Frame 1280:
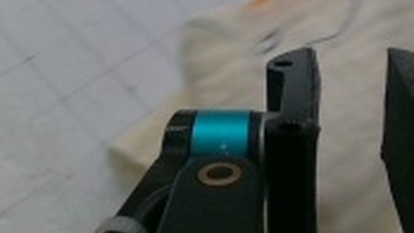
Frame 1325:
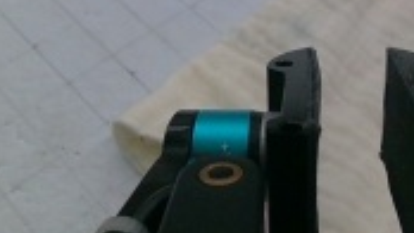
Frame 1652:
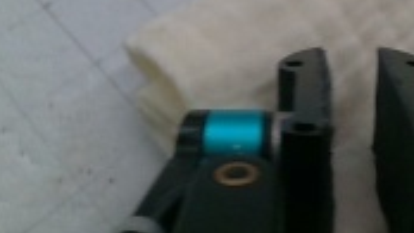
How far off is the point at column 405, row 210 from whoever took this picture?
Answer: about 0.078 metres
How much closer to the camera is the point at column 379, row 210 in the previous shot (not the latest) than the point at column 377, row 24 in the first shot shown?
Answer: 0.032 metres
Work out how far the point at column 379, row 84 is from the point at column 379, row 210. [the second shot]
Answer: about 0.054 metres
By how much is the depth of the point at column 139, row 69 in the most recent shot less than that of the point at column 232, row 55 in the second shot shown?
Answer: 0.087 metres
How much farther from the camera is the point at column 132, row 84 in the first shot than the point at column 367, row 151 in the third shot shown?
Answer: 0.102 metres
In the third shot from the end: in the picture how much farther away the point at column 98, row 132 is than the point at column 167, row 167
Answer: about 0.106 metres
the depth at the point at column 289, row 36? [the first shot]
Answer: about 0.207 metres
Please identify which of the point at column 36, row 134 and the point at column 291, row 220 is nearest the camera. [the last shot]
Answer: the point at column 291, row 220
